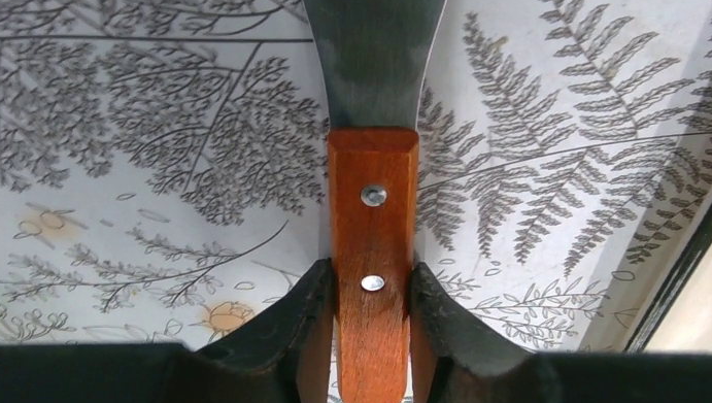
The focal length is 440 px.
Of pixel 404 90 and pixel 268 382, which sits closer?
pixel 268 382

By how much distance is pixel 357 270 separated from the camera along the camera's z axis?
130 millimetres

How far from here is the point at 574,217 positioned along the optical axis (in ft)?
0.44

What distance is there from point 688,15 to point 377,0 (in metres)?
0.07

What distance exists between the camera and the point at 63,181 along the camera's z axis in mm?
134

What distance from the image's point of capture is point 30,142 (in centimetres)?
12.6

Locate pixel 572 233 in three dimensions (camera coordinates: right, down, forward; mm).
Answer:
(69, 10, 137)

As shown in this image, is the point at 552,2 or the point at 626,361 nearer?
the point at 626,361

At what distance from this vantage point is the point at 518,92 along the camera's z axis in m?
0.11

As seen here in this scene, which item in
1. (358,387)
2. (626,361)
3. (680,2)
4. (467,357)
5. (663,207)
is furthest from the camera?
(358,387)

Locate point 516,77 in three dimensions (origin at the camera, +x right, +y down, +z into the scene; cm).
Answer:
(4.0, -3.1, 10.8)

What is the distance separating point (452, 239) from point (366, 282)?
1.25 inches

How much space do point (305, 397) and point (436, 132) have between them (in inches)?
2.90

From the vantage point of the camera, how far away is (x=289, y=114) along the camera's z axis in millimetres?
118

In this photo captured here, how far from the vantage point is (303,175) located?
0.13 m

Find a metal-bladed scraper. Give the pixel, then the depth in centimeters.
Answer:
(376, 34), 10.2 centimeters

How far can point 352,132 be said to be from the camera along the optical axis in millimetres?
116

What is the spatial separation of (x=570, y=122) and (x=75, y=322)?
7.44 inches
